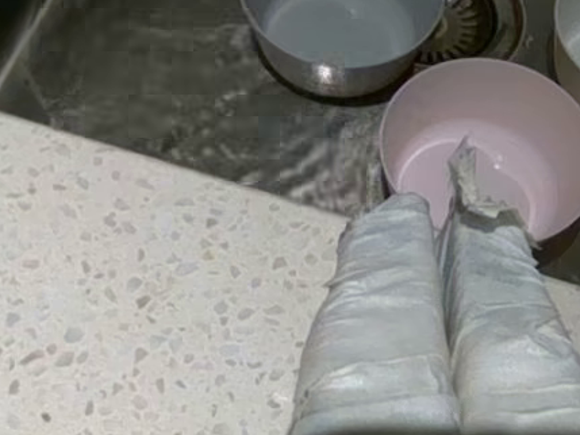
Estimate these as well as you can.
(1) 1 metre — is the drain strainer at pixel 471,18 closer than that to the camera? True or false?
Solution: true
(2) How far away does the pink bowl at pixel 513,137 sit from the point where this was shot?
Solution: around 0.521 metres
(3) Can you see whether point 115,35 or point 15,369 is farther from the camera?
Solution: point 115,35
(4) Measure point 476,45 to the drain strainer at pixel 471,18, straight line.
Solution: around 0.021 metres
